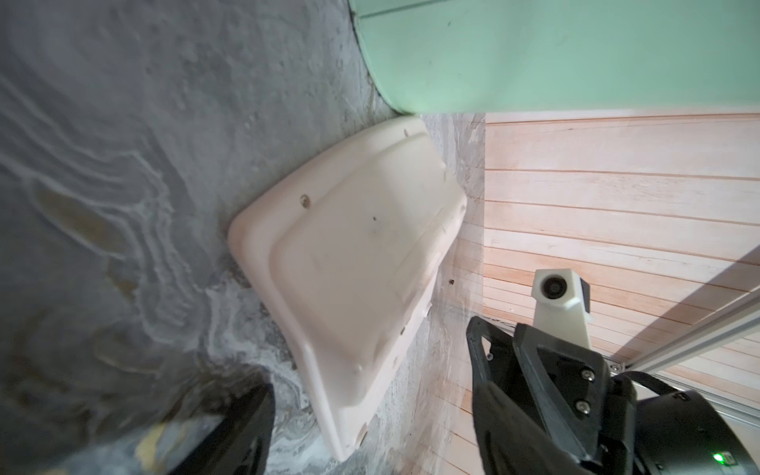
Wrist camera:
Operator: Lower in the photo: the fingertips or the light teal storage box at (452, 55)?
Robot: the fingertips
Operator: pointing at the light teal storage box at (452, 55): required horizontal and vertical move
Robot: 0.026 meters right; 0.100 meters up
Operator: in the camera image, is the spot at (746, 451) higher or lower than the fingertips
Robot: lower
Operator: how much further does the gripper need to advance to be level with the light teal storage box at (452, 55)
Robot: about 0.043 meters
